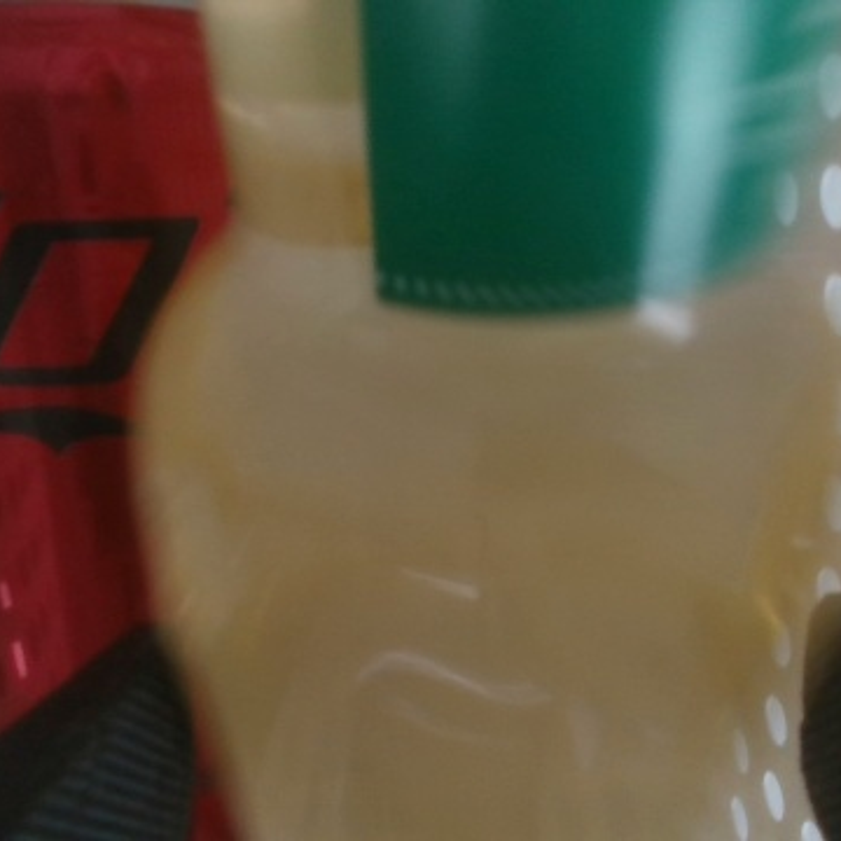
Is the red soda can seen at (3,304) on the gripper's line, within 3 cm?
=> No.
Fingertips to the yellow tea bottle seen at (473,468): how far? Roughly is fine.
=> 6 cm.
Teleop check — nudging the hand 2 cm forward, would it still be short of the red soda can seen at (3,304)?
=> Yes.
